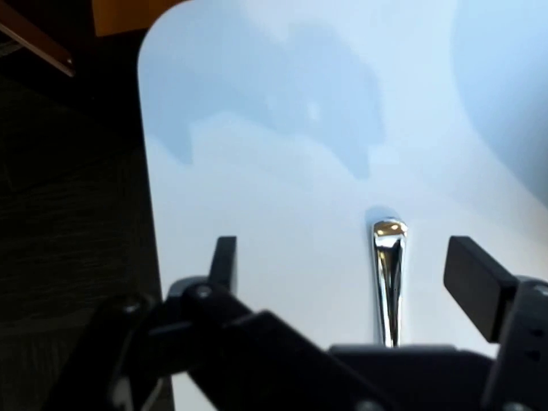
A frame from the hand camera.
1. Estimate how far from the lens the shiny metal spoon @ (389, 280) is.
210 mm.
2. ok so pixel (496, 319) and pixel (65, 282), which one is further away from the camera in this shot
Pixel (65, 282).
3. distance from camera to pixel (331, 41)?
218 mm.
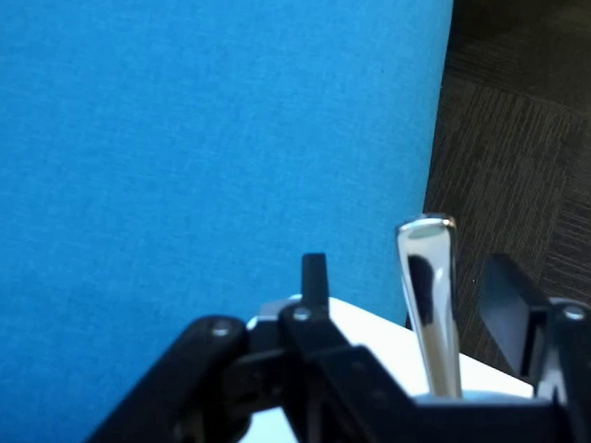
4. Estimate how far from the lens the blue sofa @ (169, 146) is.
456 mm.
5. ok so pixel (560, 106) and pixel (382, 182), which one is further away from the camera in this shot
Pixel (560, 106).
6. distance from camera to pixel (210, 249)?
424 mm.
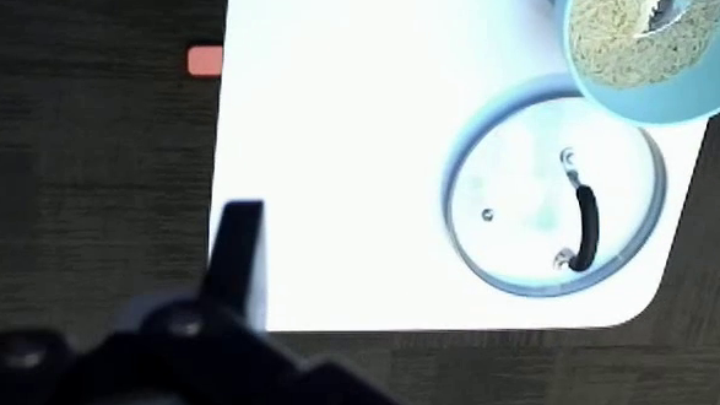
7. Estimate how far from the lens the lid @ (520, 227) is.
670 mm.
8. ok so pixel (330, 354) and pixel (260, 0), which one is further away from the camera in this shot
Pixel (330, 354).
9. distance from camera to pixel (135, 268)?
1382 mm.
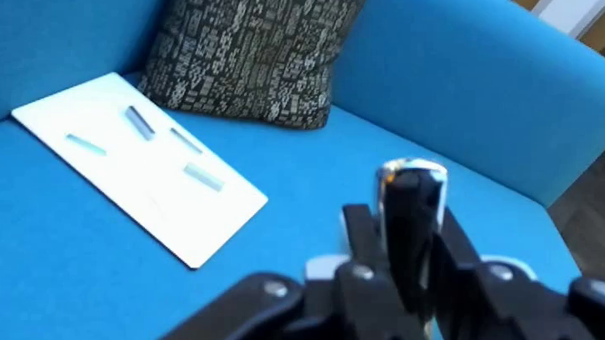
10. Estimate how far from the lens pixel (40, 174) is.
708 mm.
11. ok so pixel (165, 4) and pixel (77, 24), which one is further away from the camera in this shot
Pixel (165, 4).
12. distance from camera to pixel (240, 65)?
1062 mm.
